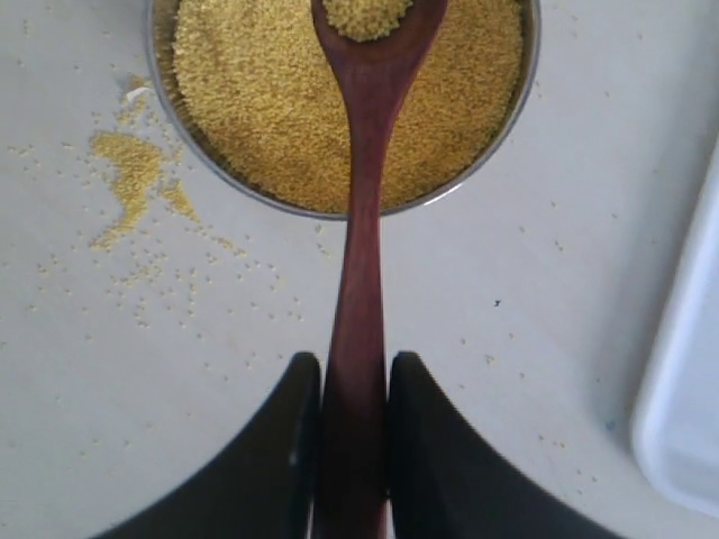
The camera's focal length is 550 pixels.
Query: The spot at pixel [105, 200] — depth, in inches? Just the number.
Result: 10.5
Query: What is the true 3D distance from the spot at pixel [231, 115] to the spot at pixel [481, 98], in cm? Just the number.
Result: 9.6
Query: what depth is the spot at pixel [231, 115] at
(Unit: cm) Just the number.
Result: 21.4
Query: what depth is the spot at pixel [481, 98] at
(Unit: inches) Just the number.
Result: 8.4
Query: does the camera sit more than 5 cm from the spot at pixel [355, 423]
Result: Yes
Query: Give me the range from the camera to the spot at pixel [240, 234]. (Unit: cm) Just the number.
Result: 26.6
